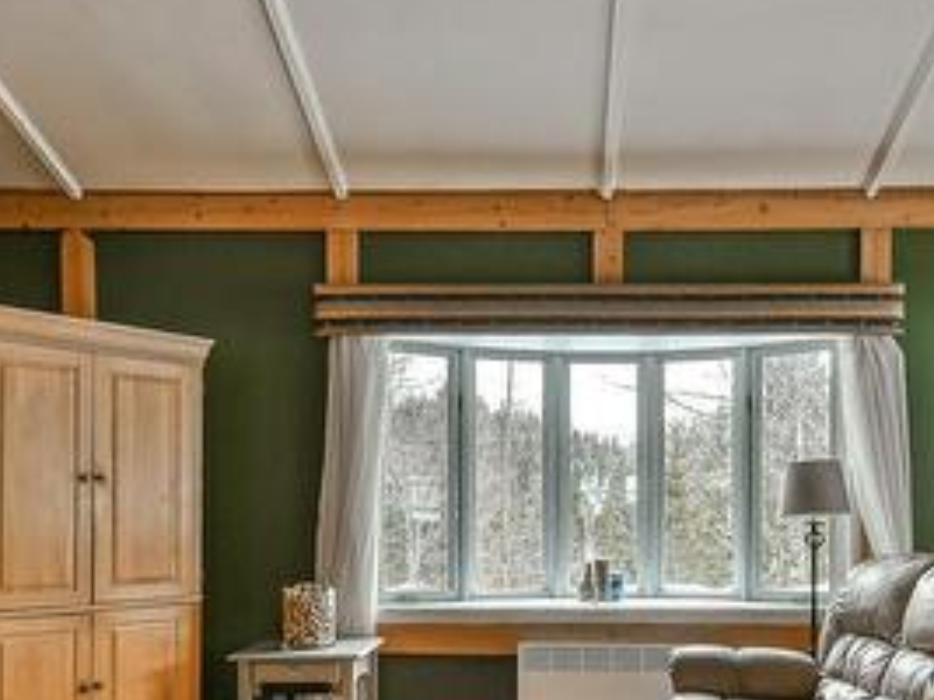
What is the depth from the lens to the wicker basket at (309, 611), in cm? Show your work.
Edge pixels: (309, 581), (309, 648)
Actual size across the line of sight ≈ 29.9 cm
Apparent size = 648 - 581 = 67 px
Focal length ≈ 950 px
Distance from the camera = focal length * actual size / apparent size = 950 * 29.9 / 67 = 424.0 cm
